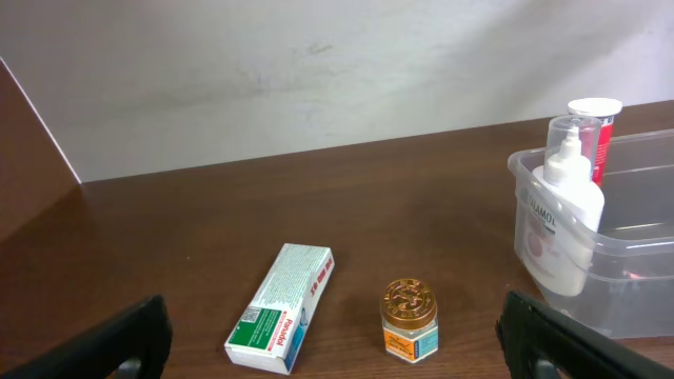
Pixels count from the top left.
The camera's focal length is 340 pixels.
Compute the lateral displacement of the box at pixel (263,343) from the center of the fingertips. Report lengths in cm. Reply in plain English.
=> The left-right offset of the box at pixel (263,343) with respect to the end effector is 5.5 cm to the left.
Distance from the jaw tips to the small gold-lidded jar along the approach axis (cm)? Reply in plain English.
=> The gripper's remaining advance to be level with the small gold-lidded jar is 11.1 cm.
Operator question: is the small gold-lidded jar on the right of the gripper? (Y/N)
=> Y
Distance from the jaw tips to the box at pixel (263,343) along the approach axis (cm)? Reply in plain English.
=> Only counting the approach direction, the box at pixel (263,343) is forward of the fingertip plane by 10.5 cm.
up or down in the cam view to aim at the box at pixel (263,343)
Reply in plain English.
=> In the wrist camera frame, the gripper points at the box at pixel (263,343) by going down.
